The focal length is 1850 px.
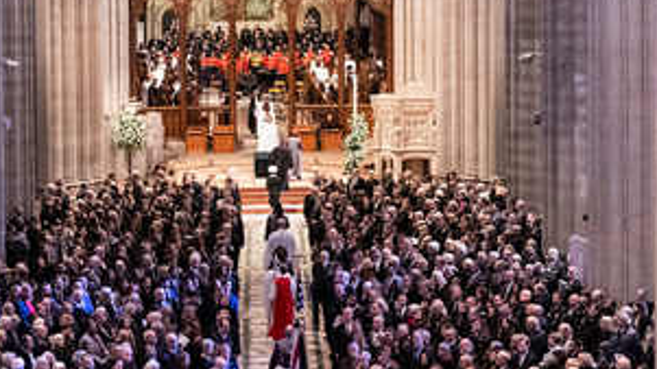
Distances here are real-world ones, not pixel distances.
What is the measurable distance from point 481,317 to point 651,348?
203cm

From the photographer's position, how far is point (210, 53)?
48.5 meters

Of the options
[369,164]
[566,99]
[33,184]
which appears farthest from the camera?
[369,164]

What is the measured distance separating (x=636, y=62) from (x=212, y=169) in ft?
63.5

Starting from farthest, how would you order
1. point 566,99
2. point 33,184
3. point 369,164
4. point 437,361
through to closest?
point 369,164 → point 33,184 → point 566,99 → point 437,361

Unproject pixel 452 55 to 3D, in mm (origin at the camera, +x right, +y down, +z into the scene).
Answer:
(2662, -2763, 39828)

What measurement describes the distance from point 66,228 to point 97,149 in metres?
9.78

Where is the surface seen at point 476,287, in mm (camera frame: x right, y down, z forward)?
(1989, 1377, 25015)

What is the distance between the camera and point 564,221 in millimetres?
29336

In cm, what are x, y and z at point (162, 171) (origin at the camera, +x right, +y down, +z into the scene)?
(-373, -29, 4144)

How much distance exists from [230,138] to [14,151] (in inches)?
531

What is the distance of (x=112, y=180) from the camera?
34010 mm

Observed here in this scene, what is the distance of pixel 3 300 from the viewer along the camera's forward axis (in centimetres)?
2578

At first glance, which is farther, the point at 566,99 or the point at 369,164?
the point at 369,164

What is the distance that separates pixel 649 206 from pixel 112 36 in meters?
20.4

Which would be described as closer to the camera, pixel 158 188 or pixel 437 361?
pixel 437 361

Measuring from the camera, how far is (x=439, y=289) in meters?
24.6

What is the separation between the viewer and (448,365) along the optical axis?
20.3m

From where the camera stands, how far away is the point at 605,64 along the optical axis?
26.1m

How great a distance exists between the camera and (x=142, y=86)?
4612 cm

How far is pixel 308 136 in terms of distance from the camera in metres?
46.1

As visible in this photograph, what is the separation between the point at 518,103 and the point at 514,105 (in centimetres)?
10

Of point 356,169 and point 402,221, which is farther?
point 356,169
